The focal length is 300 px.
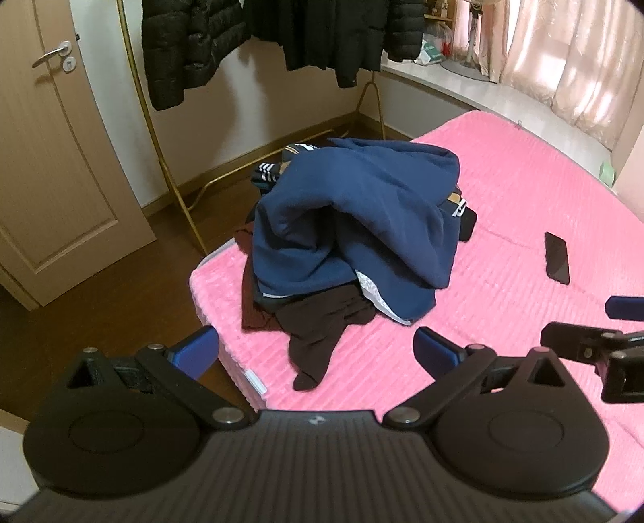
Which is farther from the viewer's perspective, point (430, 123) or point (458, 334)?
point (430, 123)

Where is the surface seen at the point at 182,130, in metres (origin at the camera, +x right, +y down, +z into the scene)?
(-0.693, -0.652, 1.299)

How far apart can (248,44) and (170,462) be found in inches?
62.76

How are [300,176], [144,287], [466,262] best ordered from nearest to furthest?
[300,176], [466,262], [144,287]

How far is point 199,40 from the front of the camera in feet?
1.946

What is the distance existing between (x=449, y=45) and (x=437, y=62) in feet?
0.664

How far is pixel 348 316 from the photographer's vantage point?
20.26 inches

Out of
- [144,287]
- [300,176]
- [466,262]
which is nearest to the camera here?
[300,176]

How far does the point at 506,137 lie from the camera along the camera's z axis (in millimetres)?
1007

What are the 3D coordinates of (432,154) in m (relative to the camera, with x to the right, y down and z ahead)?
(0.249, -0.231, 0.597)

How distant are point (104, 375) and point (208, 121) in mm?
1585

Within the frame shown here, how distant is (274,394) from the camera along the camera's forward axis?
459mm

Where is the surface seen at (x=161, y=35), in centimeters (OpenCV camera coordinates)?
(-38.9, -55.2, 50.3)

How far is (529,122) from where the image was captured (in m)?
1.161

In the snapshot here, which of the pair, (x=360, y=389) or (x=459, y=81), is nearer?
(x=360, y=389)

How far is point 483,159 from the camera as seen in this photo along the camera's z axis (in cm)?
88.9

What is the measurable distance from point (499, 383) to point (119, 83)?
1.448 meters

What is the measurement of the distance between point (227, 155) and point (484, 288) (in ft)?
4.942

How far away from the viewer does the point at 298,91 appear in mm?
1569

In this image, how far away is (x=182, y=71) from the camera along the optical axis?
62.5 cm

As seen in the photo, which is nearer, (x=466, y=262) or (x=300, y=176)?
(x=300, y=176)

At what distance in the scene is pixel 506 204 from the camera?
0.746 metres

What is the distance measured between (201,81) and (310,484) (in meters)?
0.894
